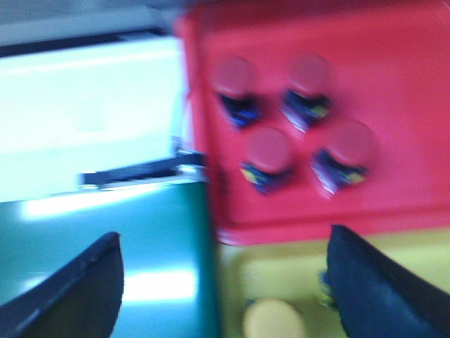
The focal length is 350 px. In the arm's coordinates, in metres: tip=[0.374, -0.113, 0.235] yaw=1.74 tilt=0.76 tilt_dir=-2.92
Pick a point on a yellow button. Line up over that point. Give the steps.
Yellow button: pixel (269, 318)
Where the gripper would land: (244, 289)
Gap right in the picture ≈ 0.018 m
Gap up in the picture ≈ -0.022 m
Picture right, in the arm's axes = (cos(yaw), sin(yaw)) = (cos(1.74), sin(1.74)) = (-0.168, 0.986)
Picture up, in the arm's axes = (-sin(yaw), cos(yaw)) = (-0.986, -0.168)
Move = gap right × picture right + gap up × picture up = 0.018 × (-0.168, 0.986) + (-0.022) × (-0.986, -0.168) = (0.019, 0.021) m
New position = tip + move = (0.374, -0.113) + (0.019, 0.021) = (0.393, -0.092) m
Length of the move = √(0.019² + 0.021²) = 0.028 m
Lined up already (within 0.02 m)? 0.028 ≥ 0.02, so no
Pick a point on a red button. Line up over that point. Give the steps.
Red button: pixel (269, 151)
Where the gripper would land: (244, 289)
Gap right in the picture ≈ 0.026 m
Gap up in the picture ≈ 0.097 m
Picture right, in the arm's axes = (cos(yaw), sin(yaw)) = (cos(1.74), sin(1.74)) = (-0.168, 0.986)
Picture up, in the arm's axes = (-sin(yaw), cos(yaw)) = (-0.986, -0.168)
Move = gap right × picture right + gap up × picture up = 0.026 × (-0.168, 0.986) + 0.097 × (-0.986, -0.168) = (-0.100, 0.009) m
New position = tip + move = (0.374, -0.113) + (-0.100, 0.009) = (0.274, -0.104) m
Length of the move = √((-0.100)² + 0.009²) = 0.100 m
Lined up already (within 0.02 m)? 0.100 ≥ 0.02, so no
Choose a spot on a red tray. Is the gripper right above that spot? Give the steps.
Red tray: pixel (387, 48)
Where the gripper would land: (244, 289)
Gap right in the picture ≈ 0.165 m
Gap up in the picture ≈ 0.243 m
Picture right, in the arm's axes = (cos(yaw), sin(yaw)) = (cos(1.74), sin(1.74)) = (-0.168, 0.986)
Picture up, in the arm's axes = (-sin(yaw), cos(yaw)) = (-0.986, -0.168)
Move = gap right × picture right + gap up × picture up = 0.165 × (-0.168, 0.986) + 0.243 × (-0.986, -0.168) = (-0.267, 0.122) m
New position = tip + move = (0.374, -0.113) + (-0.267, 0.122) = (0.107, 0.009) m
Length of the move = √((-0.267)² + 0.122²) = 0.294 m
Lined up (within 0.02 m)? 0.294 ≥ 0.02, so no
